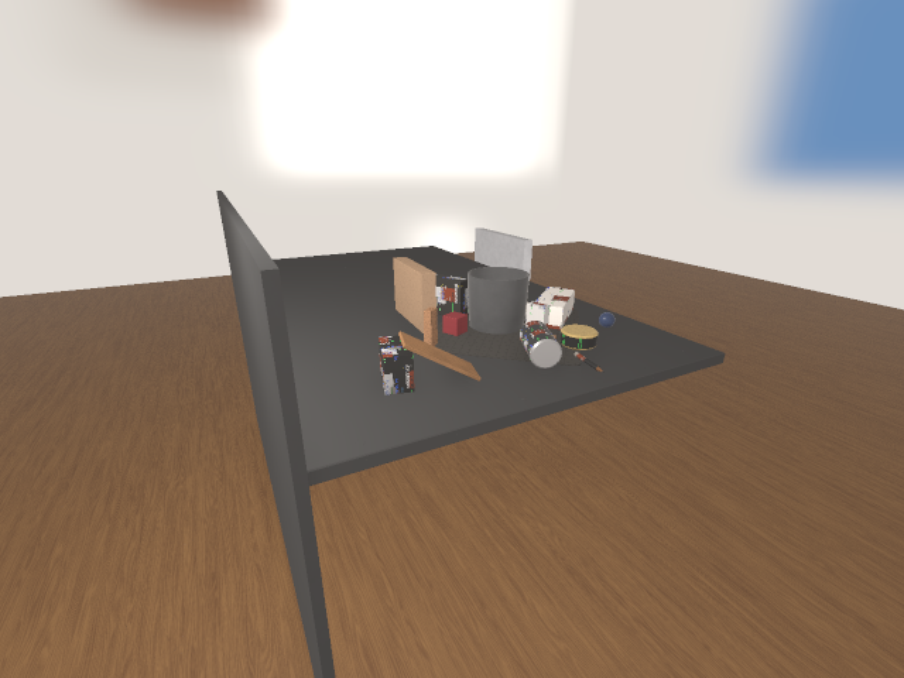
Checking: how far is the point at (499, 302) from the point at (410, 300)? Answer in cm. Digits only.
23.8
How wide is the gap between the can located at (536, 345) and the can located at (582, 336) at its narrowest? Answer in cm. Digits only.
3.7
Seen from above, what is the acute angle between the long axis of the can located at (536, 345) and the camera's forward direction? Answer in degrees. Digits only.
3
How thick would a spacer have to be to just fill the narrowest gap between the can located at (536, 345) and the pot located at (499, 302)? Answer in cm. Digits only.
8.6
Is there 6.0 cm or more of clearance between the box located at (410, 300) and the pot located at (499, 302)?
Yes.
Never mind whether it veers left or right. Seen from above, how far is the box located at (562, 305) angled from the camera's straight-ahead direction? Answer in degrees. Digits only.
23
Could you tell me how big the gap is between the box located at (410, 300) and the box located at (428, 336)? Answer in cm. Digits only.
6.4
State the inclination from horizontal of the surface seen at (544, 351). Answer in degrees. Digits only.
89
